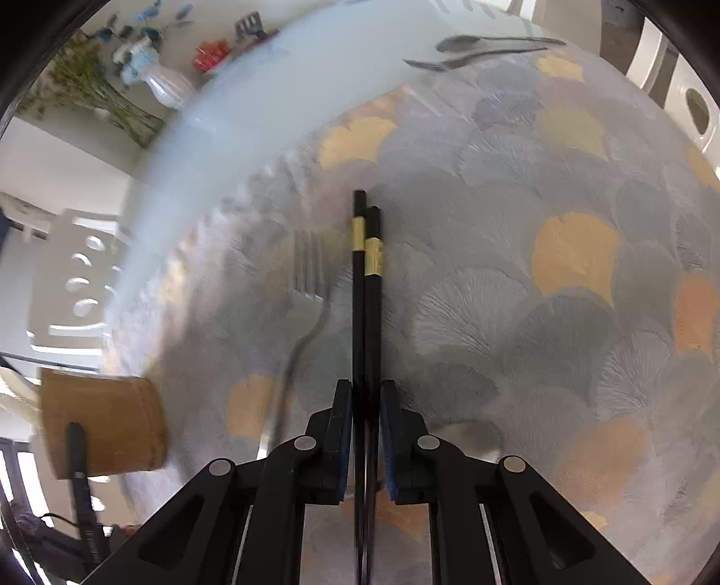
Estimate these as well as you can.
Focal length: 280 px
### What is the distance between the camera and the spot at [522, 342] in cm? Round it.
Maybe 11 cm.

### Find the depth of the spot at [346, 261]. Give it in cm. Round it.
The depth is 15 cm.

### How far is the spot at [545, 285] from me, looking through this camera in cm? Round it.
11 cm.

### I'd like the distance from the camera to the spot at [312, 478]. Give it in cm. Round it.
It's 7 cm away.

### how far apart the spot at [312, 478] and the spot at [545, 285]
Give it in cm. Round it.
I get 12 cm.

### How do the spot at [288, 233] and the spot at [552, 483] compare, which is closer to the camera?
The spot at [552, 483] is in front.

### depth from camera for the spot at [499, 368]
Give it in cm. Round it.
The spot at [499, 368] sits about 11 cm away.

